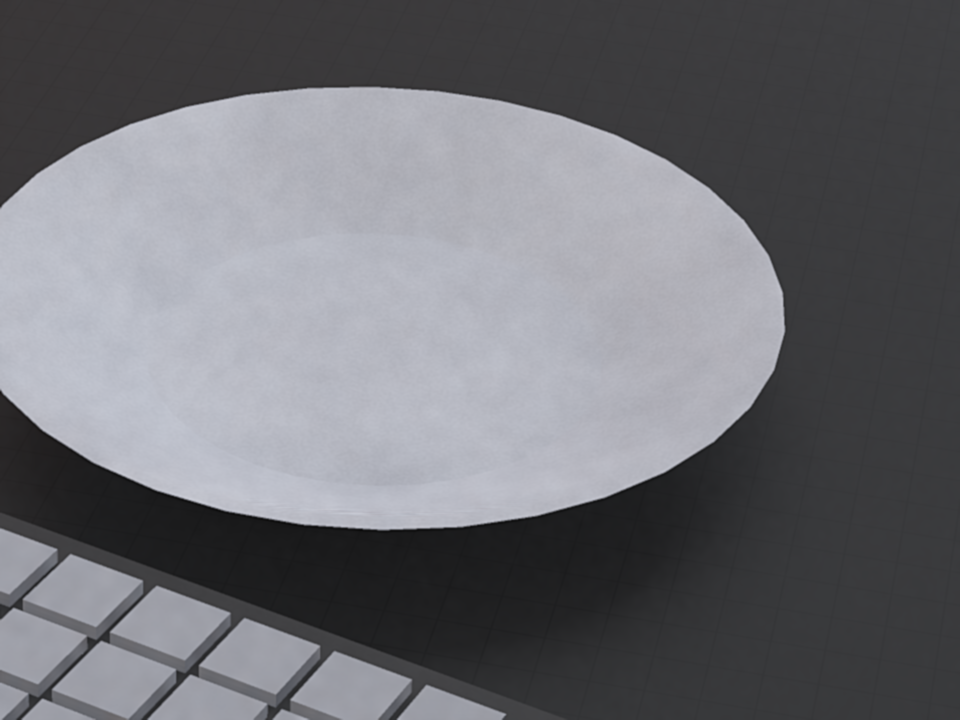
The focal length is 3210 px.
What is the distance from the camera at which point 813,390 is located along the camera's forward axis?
693 millimetres

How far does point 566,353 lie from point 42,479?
118 millimetres

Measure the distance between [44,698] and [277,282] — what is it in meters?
0.161

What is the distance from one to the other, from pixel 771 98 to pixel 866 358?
11.7 cm

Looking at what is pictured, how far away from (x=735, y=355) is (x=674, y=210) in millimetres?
59

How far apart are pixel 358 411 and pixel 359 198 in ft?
0.263

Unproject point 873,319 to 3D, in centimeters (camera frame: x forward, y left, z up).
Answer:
(71.8, -8.8, 0.9)

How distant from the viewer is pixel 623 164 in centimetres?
73.1

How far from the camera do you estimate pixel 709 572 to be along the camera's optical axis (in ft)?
2.090

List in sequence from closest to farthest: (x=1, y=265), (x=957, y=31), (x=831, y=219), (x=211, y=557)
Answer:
(x=211, y=557) < (x=1, y=265) < (x=831, y=219) < (x=957, y=31)

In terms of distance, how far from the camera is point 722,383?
661mm

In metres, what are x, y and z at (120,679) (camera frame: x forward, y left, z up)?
(0.575, 0.064, -0.057)

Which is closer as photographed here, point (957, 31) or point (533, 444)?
point (533, 444)

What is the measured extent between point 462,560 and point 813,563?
7.0 centimetres

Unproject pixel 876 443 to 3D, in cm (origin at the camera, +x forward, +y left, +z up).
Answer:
(67.7, -8.4, -1.8)

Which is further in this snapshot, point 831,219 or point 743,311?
point 831,219

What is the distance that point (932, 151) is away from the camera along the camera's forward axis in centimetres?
78.2

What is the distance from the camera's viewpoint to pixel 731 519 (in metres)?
0.652

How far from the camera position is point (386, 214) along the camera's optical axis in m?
0.733

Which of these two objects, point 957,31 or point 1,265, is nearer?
point 1,265

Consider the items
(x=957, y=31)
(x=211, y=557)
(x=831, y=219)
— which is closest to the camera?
(x=211, y=557)

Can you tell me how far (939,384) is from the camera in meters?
0.697

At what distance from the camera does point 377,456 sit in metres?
0.658
